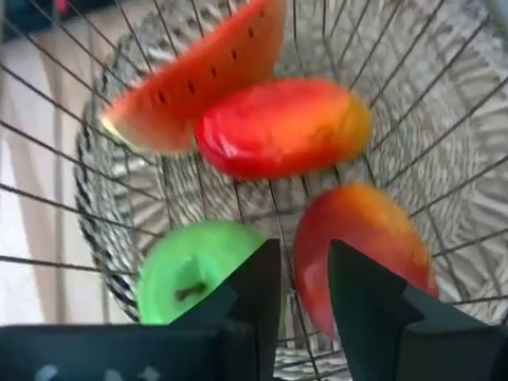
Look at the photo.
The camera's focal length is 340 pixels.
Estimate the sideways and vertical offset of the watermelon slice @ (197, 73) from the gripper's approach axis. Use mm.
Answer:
Left by 57 mm, up by 53 mm.
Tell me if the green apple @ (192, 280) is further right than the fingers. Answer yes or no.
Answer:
No.
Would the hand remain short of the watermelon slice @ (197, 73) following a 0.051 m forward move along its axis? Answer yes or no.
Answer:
Yes.
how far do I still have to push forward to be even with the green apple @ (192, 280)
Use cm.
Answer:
Approx. 5.0 cm.
